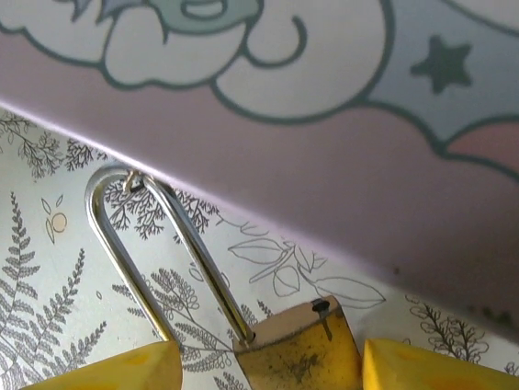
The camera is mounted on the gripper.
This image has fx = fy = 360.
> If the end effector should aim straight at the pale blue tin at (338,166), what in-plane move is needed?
Right: 0.006 m; up: 0.061 m.
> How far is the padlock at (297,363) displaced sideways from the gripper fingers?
Right: 0.006 m.
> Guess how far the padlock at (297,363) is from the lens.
0.091 m.
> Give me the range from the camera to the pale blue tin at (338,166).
0.037 m.
